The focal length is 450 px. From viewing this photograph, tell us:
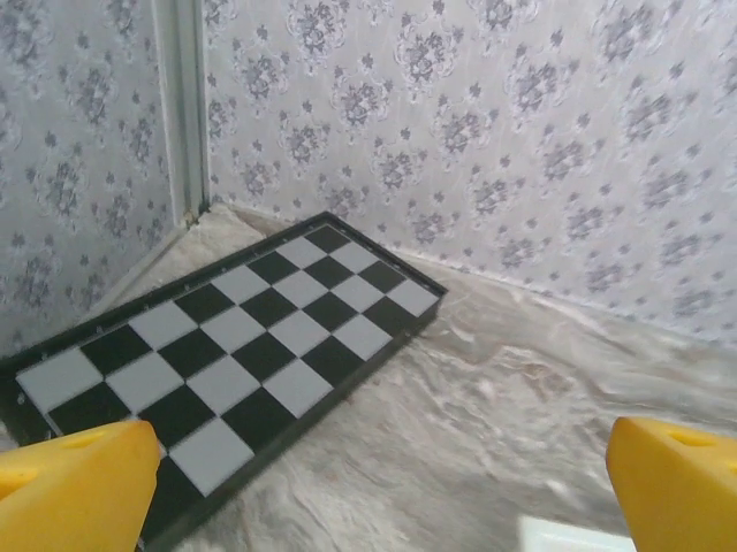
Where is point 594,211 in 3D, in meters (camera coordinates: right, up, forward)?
(0.254, 0.076, 0.517)

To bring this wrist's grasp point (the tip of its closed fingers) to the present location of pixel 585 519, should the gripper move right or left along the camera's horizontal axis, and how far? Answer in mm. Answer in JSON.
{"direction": "right", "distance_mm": 170}

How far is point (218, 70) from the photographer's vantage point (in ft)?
1.656

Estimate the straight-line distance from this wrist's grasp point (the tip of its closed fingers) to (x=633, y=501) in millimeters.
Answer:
49

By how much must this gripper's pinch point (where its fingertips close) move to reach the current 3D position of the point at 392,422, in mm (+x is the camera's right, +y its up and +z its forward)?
(15, -92, 301)

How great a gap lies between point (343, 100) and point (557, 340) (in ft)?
1.193

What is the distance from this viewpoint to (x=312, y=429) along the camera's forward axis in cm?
37.4

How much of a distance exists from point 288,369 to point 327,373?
0.032 metres

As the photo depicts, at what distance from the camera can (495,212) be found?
54.3 centimetres

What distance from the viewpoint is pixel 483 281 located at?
1.872ft

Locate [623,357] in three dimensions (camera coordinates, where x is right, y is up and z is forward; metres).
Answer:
(0.287, -0.092, 0.515)

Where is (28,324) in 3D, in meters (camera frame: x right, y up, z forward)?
(-0.303, -0.042, 0.392)

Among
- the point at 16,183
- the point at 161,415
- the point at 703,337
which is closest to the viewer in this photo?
the point at 161,415

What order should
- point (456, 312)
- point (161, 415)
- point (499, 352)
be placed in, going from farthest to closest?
point (456, 312), point (499, 352), point (161, 415)

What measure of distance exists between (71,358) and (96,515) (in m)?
0.316

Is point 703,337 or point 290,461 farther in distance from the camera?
point 703,337

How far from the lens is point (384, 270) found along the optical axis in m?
0.484

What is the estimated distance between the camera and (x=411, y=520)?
335 millimetres

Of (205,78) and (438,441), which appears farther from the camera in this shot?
(205,78)

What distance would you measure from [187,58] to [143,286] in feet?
0.824

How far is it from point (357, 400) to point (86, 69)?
14.51 inches

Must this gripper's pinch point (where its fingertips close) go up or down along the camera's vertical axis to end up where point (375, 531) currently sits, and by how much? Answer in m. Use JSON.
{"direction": "down", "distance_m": 0.149}

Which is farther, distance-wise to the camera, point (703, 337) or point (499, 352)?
point (703, 337)

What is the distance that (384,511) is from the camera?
0.336 metres

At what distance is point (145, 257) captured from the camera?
52.1 cm

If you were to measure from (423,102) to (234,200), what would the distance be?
0.283m

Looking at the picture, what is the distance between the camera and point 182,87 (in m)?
0.499
